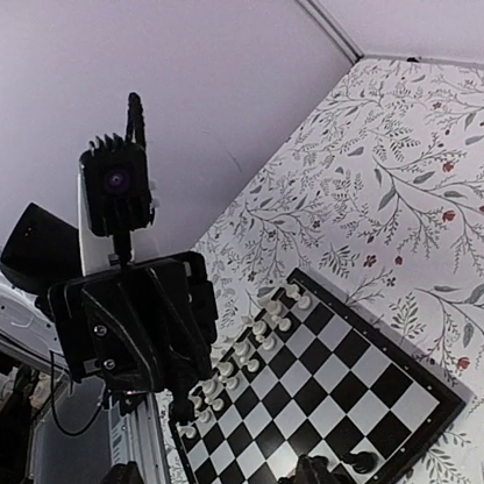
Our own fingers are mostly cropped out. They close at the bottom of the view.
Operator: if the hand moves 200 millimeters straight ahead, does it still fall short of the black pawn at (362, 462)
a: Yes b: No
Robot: b: No
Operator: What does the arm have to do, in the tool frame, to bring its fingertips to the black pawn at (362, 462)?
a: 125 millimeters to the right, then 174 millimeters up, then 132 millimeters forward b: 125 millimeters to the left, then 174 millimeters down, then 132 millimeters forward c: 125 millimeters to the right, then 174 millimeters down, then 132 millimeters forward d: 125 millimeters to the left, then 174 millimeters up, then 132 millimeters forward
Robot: c: 125 millimeters to the right, then 174 millimeters down, then 132 millimeters forward
